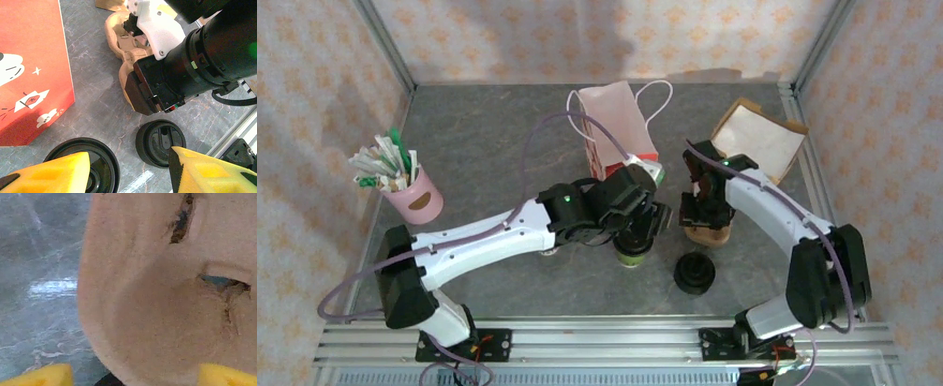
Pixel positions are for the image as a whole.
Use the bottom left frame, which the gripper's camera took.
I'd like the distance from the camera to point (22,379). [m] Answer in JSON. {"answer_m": 0.084}
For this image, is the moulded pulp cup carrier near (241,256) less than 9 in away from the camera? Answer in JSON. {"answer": true}
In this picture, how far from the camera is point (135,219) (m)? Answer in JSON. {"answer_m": 0.103}
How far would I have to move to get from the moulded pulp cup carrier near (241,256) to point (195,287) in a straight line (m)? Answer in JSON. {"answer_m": 0.022}
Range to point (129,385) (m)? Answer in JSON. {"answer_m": 0.123}
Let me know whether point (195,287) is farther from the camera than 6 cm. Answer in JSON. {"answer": true}
